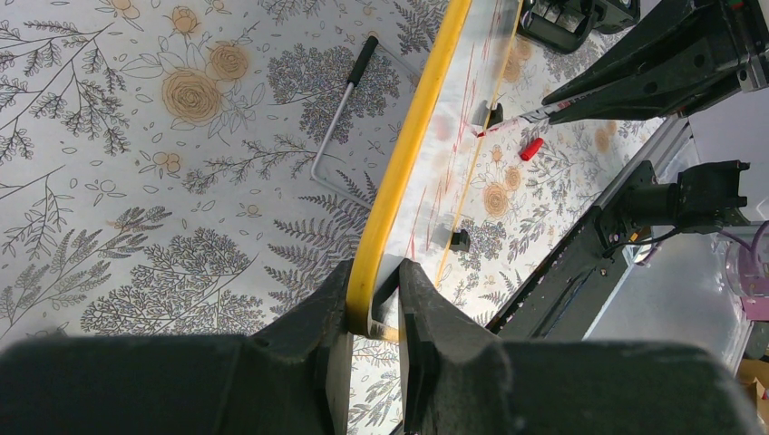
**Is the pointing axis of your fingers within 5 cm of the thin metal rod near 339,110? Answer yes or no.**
No

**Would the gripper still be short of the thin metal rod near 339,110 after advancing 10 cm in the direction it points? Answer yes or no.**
Yes

